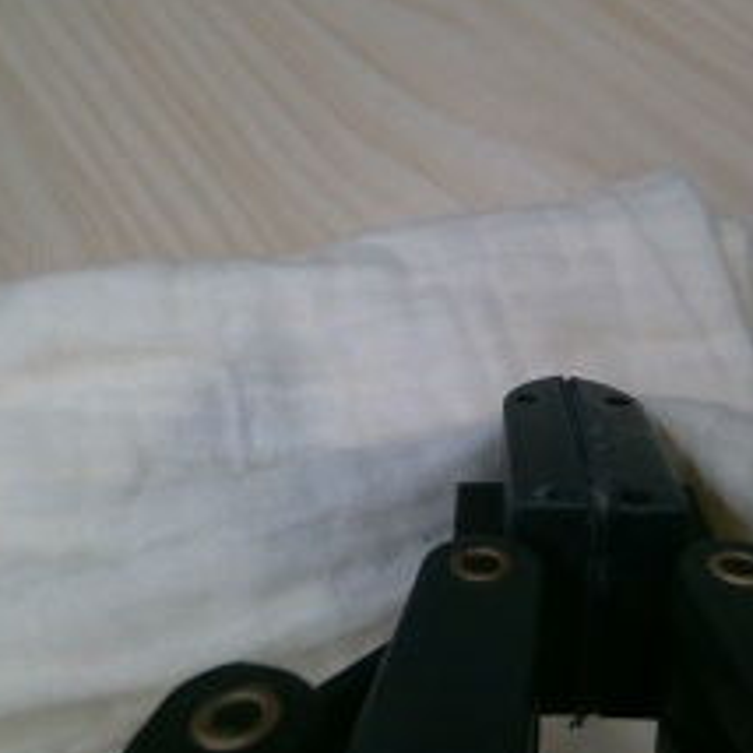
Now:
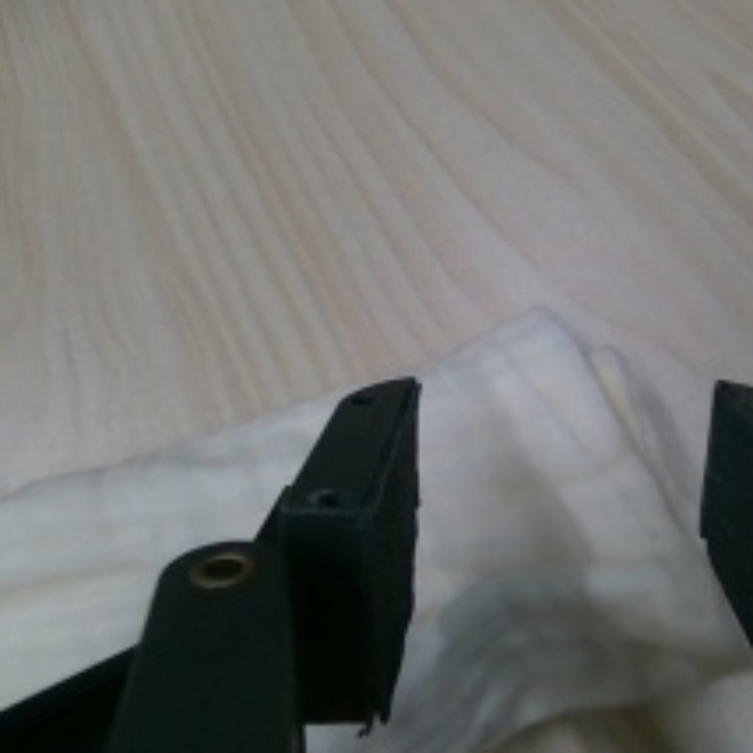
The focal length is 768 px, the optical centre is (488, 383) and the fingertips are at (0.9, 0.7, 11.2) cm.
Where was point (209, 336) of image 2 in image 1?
[104, 218]
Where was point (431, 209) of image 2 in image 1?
[324, 74]
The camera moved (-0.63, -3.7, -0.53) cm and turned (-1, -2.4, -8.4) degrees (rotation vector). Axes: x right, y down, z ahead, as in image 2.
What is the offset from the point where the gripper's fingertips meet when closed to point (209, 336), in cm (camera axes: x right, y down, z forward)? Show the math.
Match in image 1: (104, 218)
Lens distortion: small
Corrected for the turn = (104, 218) rotated by (1, 2.4, 8.4) degrees = (170, 156)
Shift in y = 156 - 336 = -180 px
Pixels from centre = 156 - 383 = -227 px
Depth = (focal length * move down - pixels from centre * move ahead) / shift = (768 * (-3.7) - (-227) * (-0.53)) / (-180) = (-2841.6 - 120.31) / (-180) = -2961.91 / (-180) = 16.5 cm
Right of the camera = (x - centre x) * depth / focal length = (209 - 488) * 16.5 / 768 = -6.0 cm
Down from the camera = (y - centre y) * depth / focal length = (336 - 383) * 16.5 / 768 = -1.0 cm
From the fingertips = (right, down, depth) - fingertips = (-6.0, -1.0, 16.5) - (0.9, 0.7, 11.2) = (-6.9, -1.7, 5.3) cm
Between the fingers? no
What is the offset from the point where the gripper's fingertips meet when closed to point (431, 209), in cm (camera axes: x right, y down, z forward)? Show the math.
Match in image 1: (324, 74)
Lens distortion: small
Corrected for the turn = (324, 74) rotated by (1, 2.4, 8.4) degrees = (404, 42)
Shift in y = 42 - 209 = -167 px
Pixels from centre = 42 - 383 = -341 px
Depth = (focal length * move down - pixels from centre * move ahead) / shift = (768 * (-3.7) - (-341) * (-0.53)) / (-167) = (-2841.6 - 180.73) / (-167) = -3022.33 / (-167) = 18.1 cm
Right of the camera = (x - centre x) * depth / focal length = (431 - 488) * 18.1 / 768 = -1.3 cm
Down from the camera = (y - centre y) * depth / focal length = (209 - 383) * 18.1 / 768 = -4.1 cm
From the fingertips = (right, down, depth) - fingertips = (-1.3, -4.1, 18.1) - (0.9, 0.7, 11.2) = (-2.2, -4.8, 6.9) cm
Between the fingers? no
